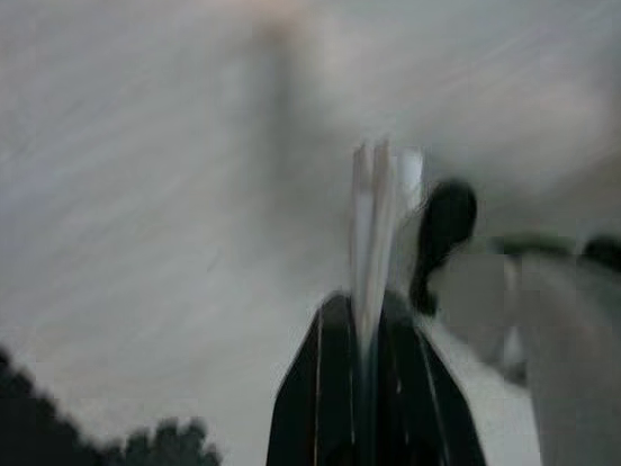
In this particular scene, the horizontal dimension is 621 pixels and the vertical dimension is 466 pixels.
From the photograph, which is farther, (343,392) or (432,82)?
(432,82)

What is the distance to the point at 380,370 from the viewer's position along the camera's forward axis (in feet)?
0.26

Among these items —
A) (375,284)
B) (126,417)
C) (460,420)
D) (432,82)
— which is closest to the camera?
(460,420)

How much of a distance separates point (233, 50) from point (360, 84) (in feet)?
0.56

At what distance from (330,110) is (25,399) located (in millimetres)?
619

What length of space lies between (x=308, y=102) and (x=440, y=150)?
0.18 meters

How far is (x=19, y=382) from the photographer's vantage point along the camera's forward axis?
0.70m

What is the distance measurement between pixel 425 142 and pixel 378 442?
0.56m

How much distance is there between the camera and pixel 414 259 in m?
0.60

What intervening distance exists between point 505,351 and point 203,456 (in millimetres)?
572

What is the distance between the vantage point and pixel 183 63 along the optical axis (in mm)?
607

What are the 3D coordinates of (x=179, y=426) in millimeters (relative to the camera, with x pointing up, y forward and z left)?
(-294, 703, 199)

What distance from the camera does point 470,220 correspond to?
577 millimetres

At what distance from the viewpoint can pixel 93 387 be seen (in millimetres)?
705

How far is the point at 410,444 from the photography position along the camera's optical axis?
0.07m

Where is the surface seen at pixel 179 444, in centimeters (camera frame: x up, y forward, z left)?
(-32.4, 70.8, 20.1)

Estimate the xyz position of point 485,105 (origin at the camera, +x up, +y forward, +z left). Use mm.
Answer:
(163, 577, -224)

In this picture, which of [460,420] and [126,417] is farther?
[126,417]

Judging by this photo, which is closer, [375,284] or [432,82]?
[375,284]

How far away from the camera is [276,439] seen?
7.2 centimetres

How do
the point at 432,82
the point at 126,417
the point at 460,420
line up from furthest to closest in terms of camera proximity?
the point at 126,417 > the point at 432,82 > the point at 460,420

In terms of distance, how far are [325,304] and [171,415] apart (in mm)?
695

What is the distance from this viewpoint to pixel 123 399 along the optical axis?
69.8 cm
